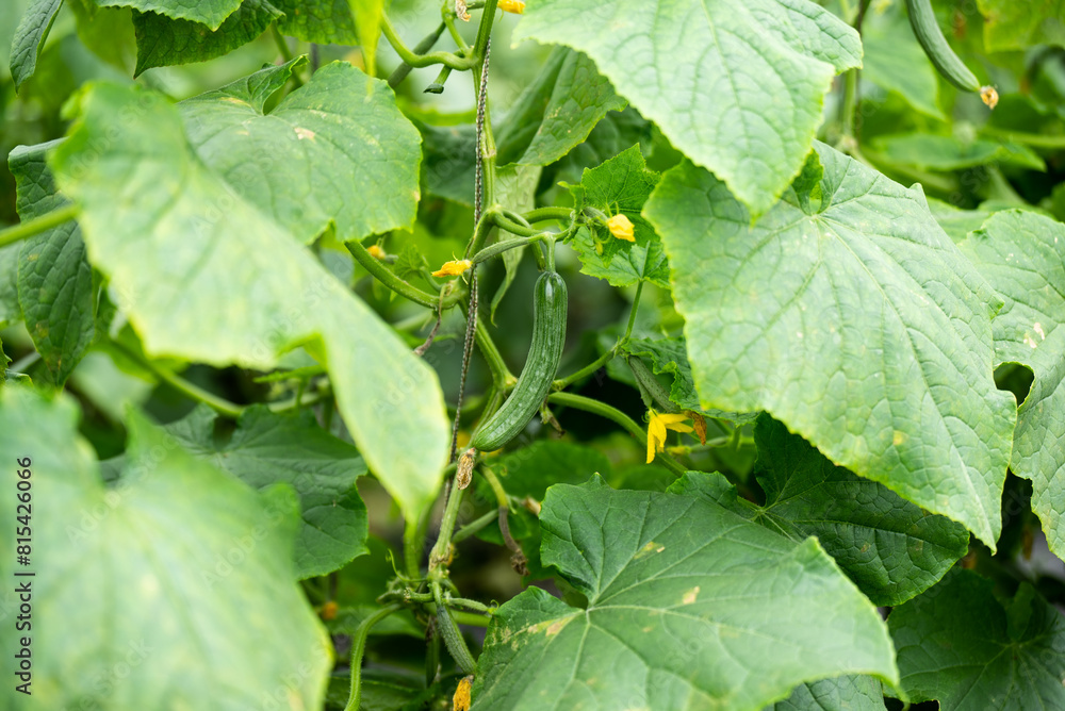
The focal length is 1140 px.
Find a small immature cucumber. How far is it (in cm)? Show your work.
Position in the image: (531, 369)
Edge pixels: (493, 450), (563, 282)
Size in pixels = sqrt((563 - 493)^2 + (450 - 282)^2) = 182 px
Physical size: about 9.6 cm
Depth = focal length * physical size / size in pixels = 1140 * 9.6 / 182 = 60.1 cm
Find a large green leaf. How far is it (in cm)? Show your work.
Position in the image: (238, 281)
Edge pixels: (71, 131), (442, 466)
Size in pixels = sqrt((442 - 71)^2 + (466 - 131)^2) = 500 px
Physical size: about 19.8 cm
Depth = focal length * physical size / size in pixels = 1140 * 19.8 / 500 = 45.1 cm
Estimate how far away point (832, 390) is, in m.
0.536
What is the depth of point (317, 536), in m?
0.658
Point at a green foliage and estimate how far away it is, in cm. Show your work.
Position in the image: (846, 330)
Edge pixels: (673, 170), (1002, 474)
Size in pixels = sqrt((1002 - 673)^2 + (474 - 170)^2) = 448 px
Physical size: about 21.7 cm
Depth = focal length * physical size / size in pixels = 1140 * 21.7 / 448 = 55.2 cm
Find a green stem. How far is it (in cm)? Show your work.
Position in the image: (612, 416)
Edge pixels: (552, 393), (684, 468)
Size in pixels = sqrt((684 - 552)^2 + (468 - 393)^2) = 152 px
Physical size: about 8.9 cm
Depth = focal length * physical size / size in pixels = 1140 * 8.9 / 152 = 66.8 cm
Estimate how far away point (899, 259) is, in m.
0.592
